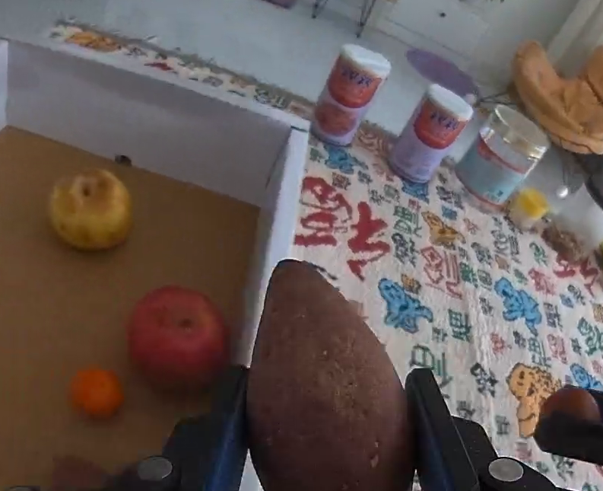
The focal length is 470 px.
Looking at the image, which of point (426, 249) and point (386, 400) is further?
point (426, 249)

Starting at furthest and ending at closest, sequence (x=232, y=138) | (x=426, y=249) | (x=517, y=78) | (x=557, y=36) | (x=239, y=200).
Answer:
(x=557, y=36) > (x=517, y=78) > (x=426, y=249) > (x=239, y=200) > (x=232, y=138)

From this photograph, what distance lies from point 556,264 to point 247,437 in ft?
2.042

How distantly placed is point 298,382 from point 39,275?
29.4 centimetres

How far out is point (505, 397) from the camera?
0.403 meters

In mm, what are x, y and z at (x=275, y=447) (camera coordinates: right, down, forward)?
(-6, 43, 94)

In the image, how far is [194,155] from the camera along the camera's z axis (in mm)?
415

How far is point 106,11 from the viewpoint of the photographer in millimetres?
1734

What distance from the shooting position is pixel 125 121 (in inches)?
15.46

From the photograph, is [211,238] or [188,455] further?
[211,238]

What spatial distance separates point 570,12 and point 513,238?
8.898ft

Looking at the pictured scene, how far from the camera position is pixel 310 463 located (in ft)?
0.293

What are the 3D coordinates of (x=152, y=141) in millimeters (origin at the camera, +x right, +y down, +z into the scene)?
(-136, -95, 407)

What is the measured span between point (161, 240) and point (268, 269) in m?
0.144

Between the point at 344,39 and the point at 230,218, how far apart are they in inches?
84.77

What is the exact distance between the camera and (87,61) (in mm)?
353

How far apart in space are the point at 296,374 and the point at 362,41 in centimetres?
256.8

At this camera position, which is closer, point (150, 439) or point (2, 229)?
point (150, 439)

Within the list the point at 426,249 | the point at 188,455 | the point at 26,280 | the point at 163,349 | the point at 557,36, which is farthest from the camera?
the point at 557,36

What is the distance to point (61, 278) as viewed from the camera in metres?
0.321

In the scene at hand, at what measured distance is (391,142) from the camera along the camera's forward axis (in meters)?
0.643

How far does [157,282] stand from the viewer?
13.88 inches

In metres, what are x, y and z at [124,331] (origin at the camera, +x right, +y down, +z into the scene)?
(-0.127, 0.060, 0.315)
